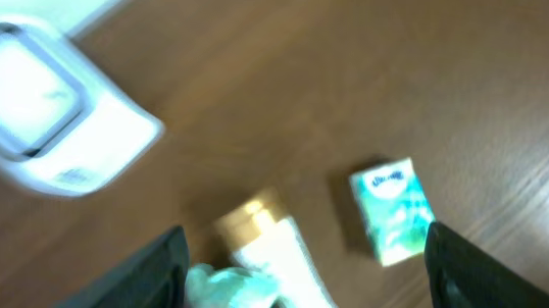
Q: How long is the green packet please?
A: 41 mm
B: 75 mm
A: B
Q: Do you know how wide the green packet is?
A: 29 mm
B: 51 mm
C: 91 mm
D: 161 mm
A: B
Q: Depth reading at the green packet?
A: 268 mm
B: 57 mm
C: 26 mm
D: 123 mm
A: A
